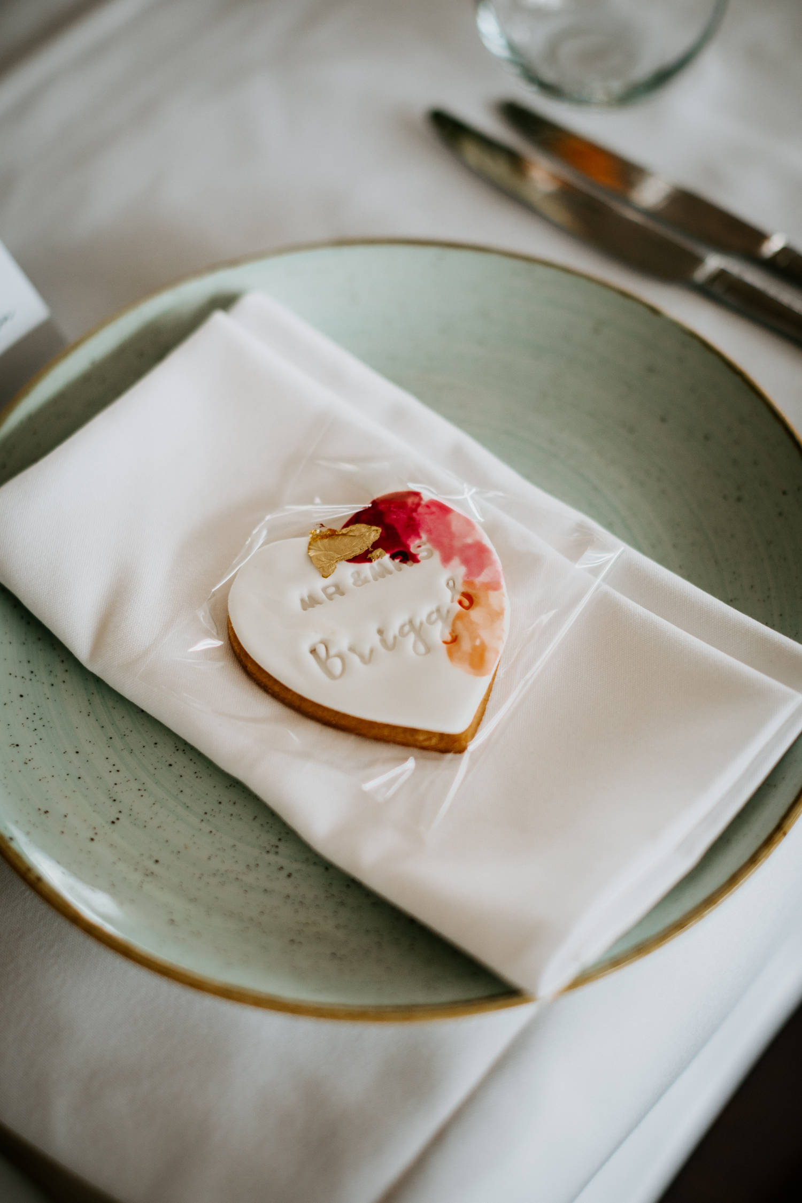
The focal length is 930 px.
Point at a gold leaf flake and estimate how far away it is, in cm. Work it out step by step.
Pixel: (339, 545)
Edges: (309, 557), (380, 528)
Size in pixels = sqrt((380 - 309)^2 + (557 - 528)^2) = 77 px
Actual size ≈ 2.1 cm
Distance = focal length * actual size / size in pixels = 930 * 2.1 / 77 = 25.4 cm
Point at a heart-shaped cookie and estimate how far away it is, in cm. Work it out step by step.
Pixel: (378, 623)
Edges: (229, 614), (505, 631)
Size in pixels = sqrt((505 - 229)^2 + (631 - 614)^2) = 277 px
Actual size ≈ 7.2 cm
Distance = focal length * actual size / size in pixels = 930 * 7.2 / 277 = 24.2 cm
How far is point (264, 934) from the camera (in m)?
0.22
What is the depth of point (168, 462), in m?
0.27
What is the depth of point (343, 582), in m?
0.25
